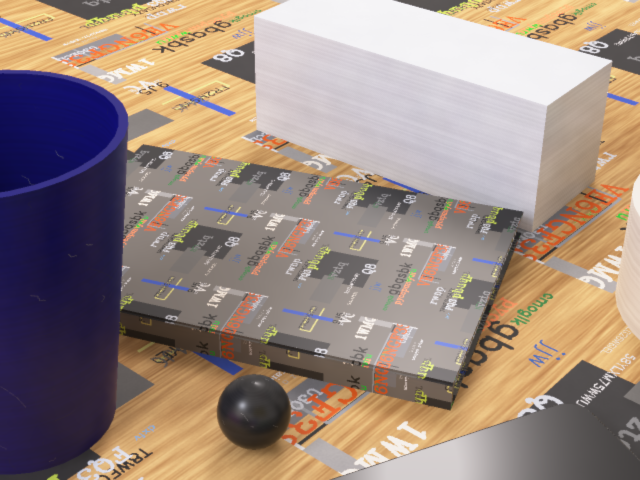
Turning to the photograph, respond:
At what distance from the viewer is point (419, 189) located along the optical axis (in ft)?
1.849

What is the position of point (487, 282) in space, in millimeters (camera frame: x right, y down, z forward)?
(68, 17, 475)

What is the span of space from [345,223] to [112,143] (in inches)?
6.96

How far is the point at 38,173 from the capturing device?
41.3cm

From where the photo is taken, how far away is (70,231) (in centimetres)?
34.7

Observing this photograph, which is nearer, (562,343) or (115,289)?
(115,289)

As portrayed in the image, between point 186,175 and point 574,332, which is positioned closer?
point 574,332

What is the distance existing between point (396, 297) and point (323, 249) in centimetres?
4.6

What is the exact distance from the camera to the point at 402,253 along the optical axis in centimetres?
49.3

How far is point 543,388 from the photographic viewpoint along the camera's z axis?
0.437 m

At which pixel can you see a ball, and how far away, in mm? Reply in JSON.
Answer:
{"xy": [253, 411], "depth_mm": 392}

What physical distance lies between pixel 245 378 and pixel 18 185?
0.107 metres

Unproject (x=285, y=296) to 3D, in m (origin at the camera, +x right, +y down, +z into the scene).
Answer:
(-0.014, 0.023, 0.466)

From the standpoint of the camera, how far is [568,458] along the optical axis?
39.3 cm

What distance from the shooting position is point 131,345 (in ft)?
1.502

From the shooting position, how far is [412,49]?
1.802ft

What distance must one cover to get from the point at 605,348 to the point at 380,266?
3.79 inches

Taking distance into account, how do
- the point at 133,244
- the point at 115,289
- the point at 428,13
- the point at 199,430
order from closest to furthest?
the point at 115,289 < the point at 199,430 < the point at 133,244 < the point at 428,13
